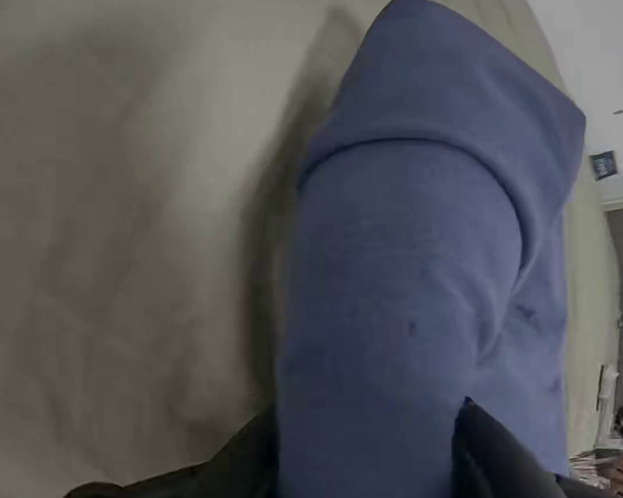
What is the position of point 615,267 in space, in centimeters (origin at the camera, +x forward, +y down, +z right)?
(106.3, 9.0, 130.0)

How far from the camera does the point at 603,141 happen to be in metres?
1.02

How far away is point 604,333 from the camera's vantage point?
0.80m

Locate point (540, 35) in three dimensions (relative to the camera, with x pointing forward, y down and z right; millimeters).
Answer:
(690, -626, 624)

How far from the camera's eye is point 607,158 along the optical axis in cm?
107.7

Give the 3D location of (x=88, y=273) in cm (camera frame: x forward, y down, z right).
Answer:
(8.4, 0.7, -6.3)

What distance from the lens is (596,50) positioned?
72.3 cm

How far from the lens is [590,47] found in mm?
723

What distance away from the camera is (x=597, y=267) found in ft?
2.50

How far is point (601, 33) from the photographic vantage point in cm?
65.9

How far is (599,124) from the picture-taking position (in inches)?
37.81

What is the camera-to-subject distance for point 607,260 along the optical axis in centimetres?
96.6
